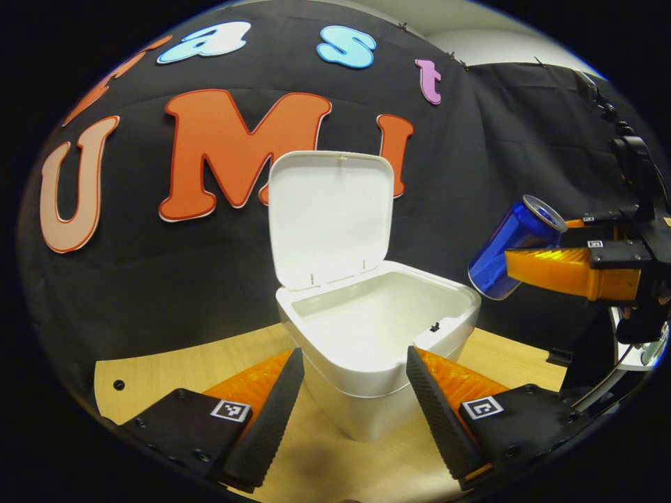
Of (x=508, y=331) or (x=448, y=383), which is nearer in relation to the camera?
(x=448, y=383)

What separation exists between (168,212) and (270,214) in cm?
28.4

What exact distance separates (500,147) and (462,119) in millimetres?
183

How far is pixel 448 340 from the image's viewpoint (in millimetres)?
179

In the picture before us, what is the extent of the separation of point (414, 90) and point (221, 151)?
64.8 centimetres

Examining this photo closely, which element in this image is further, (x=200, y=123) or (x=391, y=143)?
(x=391, y=143)

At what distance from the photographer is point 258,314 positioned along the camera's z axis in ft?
1.87

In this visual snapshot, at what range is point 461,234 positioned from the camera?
0.69 meters

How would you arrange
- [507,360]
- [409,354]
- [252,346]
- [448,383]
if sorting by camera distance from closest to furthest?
[448,383]
[409,354]
[507,360]
[252,346]

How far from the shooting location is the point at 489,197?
64.5cm

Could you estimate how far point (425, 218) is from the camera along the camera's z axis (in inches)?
27.57

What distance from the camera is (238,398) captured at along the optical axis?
77 millimetres

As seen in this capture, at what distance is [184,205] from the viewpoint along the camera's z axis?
368 mm

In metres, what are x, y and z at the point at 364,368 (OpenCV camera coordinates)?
(0.020, 0.098, 0.143)

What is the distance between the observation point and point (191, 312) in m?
0.45

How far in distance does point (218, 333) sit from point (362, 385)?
521 mm

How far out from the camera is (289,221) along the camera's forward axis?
27.1 cm

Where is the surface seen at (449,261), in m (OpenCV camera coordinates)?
(0.390, 0.038, 0.698)

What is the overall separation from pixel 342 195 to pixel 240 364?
1.588 ft

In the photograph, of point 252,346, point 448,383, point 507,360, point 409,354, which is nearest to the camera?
point 448,383

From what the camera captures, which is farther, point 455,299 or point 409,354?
point 455,299

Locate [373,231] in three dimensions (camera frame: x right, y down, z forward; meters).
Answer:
(0.059, -0.035, 0.343)

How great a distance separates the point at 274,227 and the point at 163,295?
0.38 metres
